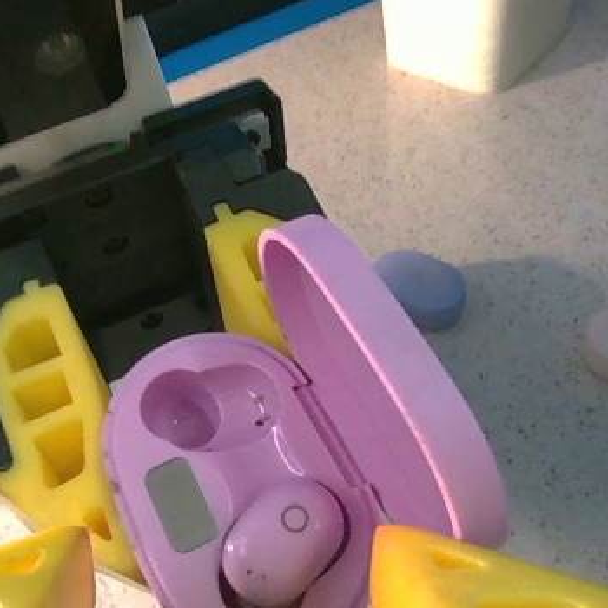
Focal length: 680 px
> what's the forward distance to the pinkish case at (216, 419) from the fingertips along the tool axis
3.7 centimeters
